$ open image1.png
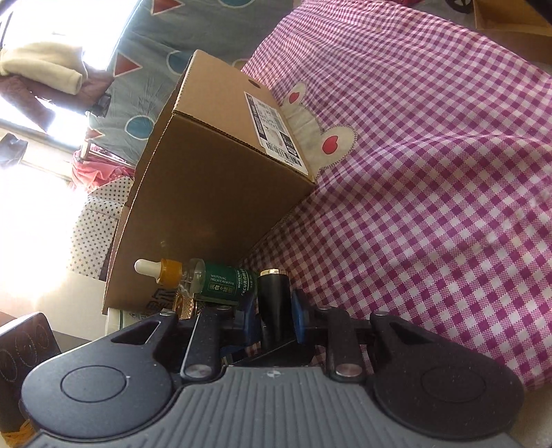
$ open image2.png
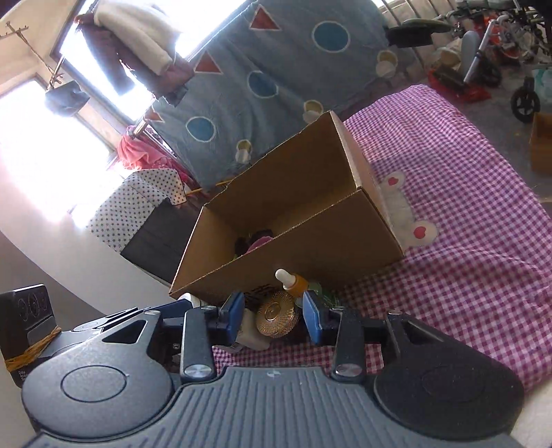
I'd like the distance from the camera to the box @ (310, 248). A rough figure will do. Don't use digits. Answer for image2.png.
Twenty-five centimetres.
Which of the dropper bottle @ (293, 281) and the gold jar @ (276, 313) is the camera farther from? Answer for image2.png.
The gold jar.
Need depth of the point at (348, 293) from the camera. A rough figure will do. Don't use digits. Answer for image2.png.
Twenty-eight centimetres.
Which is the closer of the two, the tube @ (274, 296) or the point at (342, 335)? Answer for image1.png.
The point at (342, 335).
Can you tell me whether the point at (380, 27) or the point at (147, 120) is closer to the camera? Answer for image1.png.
The point at (380, 27).
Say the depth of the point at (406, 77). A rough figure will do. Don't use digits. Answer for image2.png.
One hundred twenty-five centimetres.
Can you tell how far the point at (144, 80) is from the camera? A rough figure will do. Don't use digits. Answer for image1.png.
One hundred twenty-two centimetres.
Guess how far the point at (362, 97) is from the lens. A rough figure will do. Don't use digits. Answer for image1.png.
Seventeen centimetres.
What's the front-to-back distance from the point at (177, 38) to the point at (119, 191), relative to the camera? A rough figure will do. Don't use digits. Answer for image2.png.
Twenty-seven centimetres.
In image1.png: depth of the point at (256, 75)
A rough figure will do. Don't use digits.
Thirty-seven centimetres.
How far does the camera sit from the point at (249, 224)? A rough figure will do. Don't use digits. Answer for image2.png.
Fifty-two centimetres.
